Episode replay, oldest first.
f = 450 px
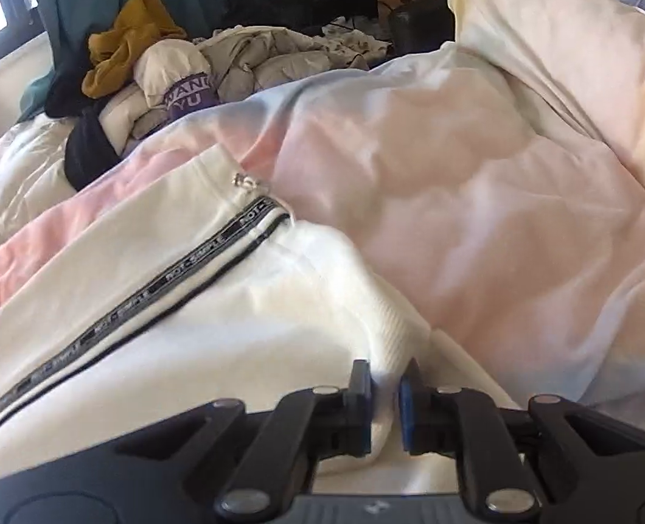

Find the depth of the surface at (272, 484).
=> ~2.4in
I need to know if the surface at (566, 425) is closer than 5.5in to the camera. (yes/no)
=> Yes
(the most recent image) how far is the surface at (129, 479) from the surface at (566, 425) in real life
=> ~3.0in
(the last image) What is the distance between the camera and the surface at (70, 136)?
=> ~38.0in
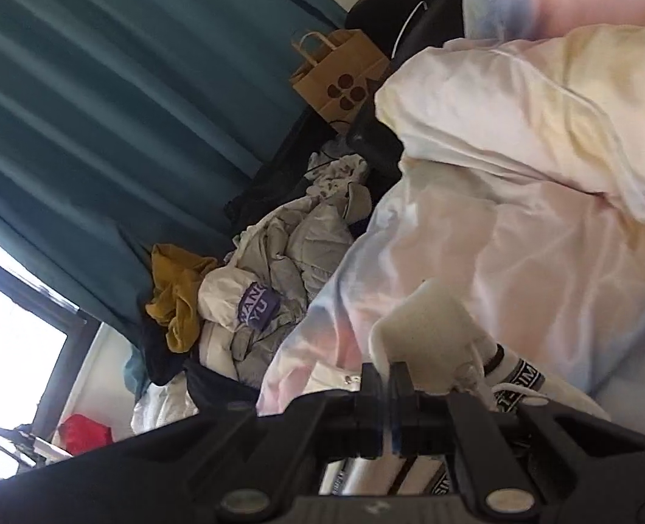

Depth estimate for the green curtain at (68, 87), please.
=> ~49.0in
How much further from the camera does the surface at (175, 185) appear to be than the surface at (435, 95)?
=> ~36.6in
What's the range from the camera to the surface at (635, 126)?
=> ~9.9in
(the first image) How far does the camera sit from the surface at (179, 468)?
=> ~2.5in
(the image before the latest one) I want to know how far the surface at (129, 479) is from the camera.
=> ~2.4in
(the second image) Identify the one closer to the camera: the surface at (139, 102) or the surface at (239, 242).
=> The surface at (239, 242)
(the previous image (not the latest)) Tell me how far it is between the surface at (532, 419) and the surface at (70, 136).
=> ~45.7in
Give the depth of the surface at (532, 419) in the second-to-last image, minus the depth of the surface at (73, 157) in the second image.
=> -47.3in
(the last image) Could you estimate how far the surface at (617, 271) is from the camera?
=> ~10.5in
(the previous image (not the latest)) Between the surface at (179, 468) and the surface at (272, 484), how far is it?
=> ~0.6in
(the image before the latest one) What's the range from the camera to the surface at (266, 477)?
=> ~2.5in
